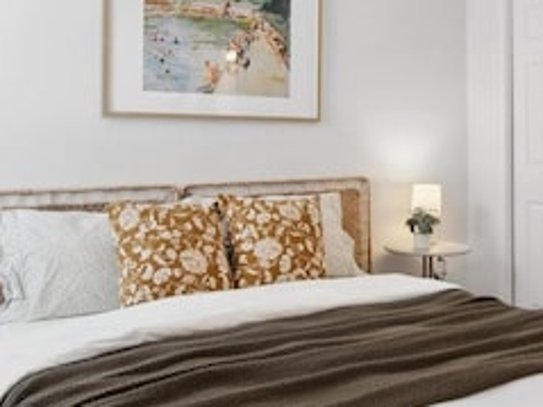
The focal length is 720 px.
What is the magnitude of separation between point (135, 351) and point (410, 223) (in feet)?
6.47

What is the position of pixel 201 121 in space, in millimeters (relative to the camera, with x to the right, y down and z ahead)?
(-304, -385, 3405)

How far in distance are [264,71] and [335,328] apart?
1.67 meters

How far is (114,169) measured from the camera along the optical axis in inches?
127

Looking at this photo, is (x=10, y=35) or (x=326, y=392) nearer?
(x=326, y=392)

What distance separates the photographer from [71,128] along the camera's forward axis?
3.14 meters

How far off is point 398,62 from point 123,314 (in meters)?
2.19

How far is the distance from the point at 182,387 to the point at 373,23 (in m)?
2.58

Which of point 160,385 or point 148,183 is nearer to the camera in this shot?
point 160,385

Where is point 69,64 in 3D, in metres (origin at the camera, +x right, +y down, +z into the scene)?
(-0.80, -0.58, 3.12)

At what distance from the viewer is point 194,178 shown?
11.2 ft

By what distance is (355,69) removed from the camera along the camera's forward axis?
378 cm

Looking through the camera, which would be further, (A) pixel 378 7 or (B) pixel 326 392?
(A) pixel 378 7

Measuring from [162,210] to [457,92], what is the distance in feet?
6.61

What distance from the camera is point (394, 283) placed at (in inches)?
109

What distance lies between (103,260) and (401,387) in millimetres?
1454

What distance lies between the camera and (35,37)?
305cm

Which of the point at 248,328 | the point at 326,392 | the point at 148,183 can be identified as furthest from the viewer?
the point at 148,183

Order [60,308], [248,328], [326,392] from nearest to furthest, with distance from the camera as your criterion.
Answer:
[326,392] → [248,328] → [60,308]

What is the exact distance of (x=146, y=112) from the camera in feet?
10.7

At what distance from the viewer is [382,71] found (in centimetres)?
385

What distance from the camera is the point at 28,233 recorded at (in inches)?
111

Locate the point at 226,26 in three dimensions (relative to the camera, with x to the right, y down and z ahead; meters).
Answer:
(-0.20, -0.84, 3.40)
